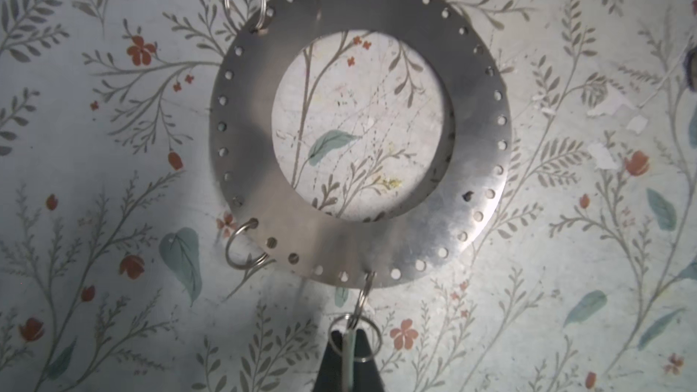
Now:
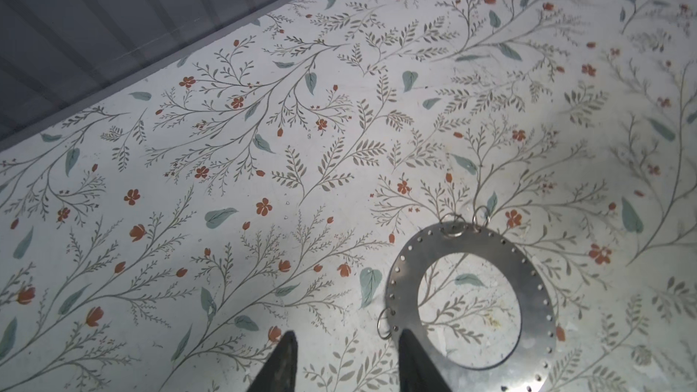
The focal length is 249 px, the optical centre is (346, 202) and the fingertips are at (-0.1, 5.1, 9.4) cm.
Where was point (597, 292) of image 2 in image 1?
[518, 31]
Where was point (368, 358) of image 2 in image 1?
[244, 359]
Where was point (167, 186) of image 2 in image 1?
out of view
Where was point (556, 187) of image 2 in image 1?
out of view
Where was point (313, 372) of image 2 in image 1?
out of view
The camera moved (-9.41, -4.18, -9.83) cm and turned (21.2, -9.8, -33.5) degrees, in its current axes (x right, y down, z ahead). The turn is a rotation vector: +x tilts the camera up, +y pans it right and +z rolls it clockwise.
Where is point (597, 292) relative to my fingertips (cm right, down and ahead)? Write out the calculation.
In image 1: (518, 31)
Lens distortion: small, but non-square pixels can throw off triangulation
Depth ≈ 21.3 cm
Right of the camera ≈ 21.6 cm
Down from the camera ≈ 7.2 cm
From the fingertips = (right, down, depth) - fingertips = (21.6, 7.2, 21.3) - (-0.1, 5.1, 9.4) = (21.7, 2.1, 11.9) cm
Is that point where the fingertips would close? no
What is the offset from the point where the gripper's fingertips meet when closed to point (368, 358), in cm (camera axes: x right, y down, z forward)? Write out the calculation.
In image 1: (244, 359)
Lens distortion: small
With the camera's turn undone = (244, 359) rotated by (-21.2, 9.8, 33.5) degrees = (157, 399)
Parallax in x = 157 - 368 = -211 px
Pixels from centre = 157 - 346 = -189 px
Depth = (focal length · move right - pixels from centre · move ahead) / parallax = (249 · (-9.41) - (-189) · (-9.83)) / (-211) = (-2343.09 - 1857.87) / (-211) = -4200.96 / (-211) = 19.9 cm
Right of the camera ≈ 1.8 cm
Down from the camera ≈ 11.7 cm
From the fingertips = (right, down, depth) - fingertips = (1.8, 11.7, 19.9) - (-0.1, 5.1, 9.4) = (1.9, 6.6, 10.5) cm
Is that point where the fingertips would close? no
